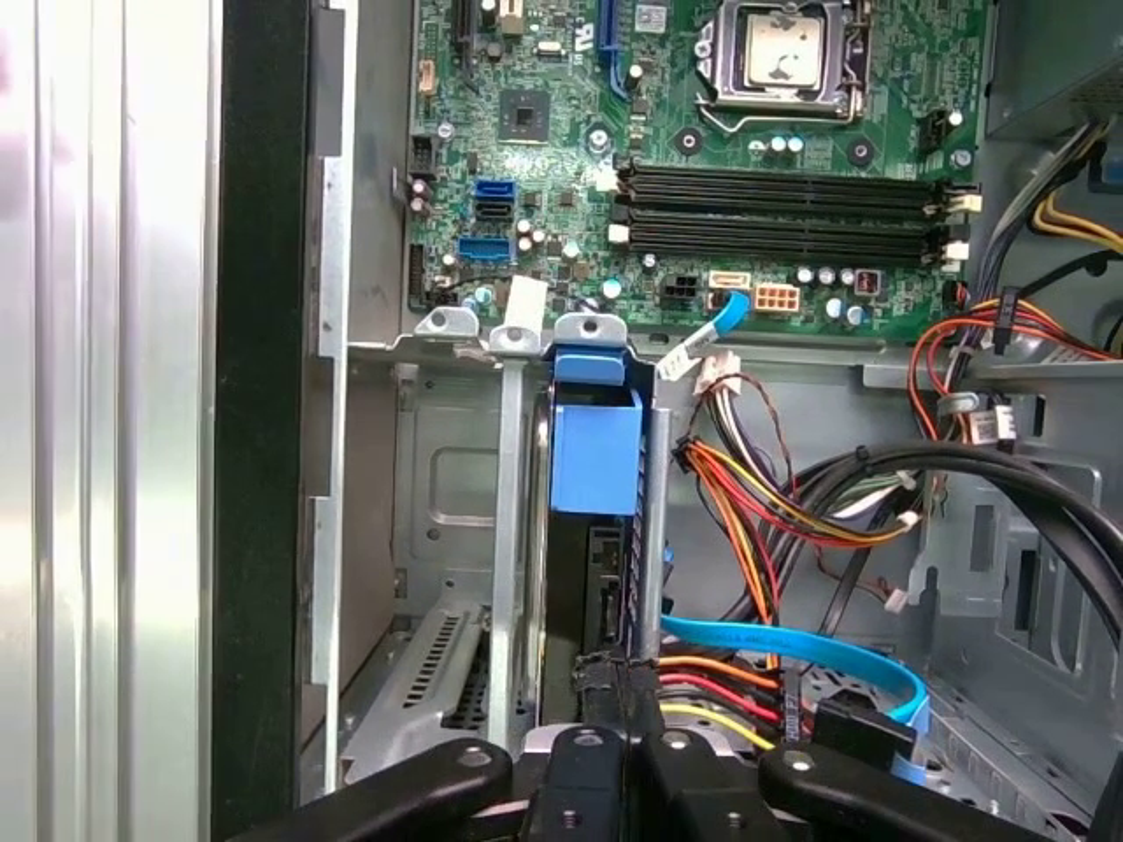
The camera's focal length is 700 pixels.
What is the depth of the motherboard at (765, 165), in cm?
30.3
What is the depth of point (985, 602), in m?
0.27
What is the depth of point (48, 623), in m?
0.34
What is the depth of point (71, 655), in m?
0.34
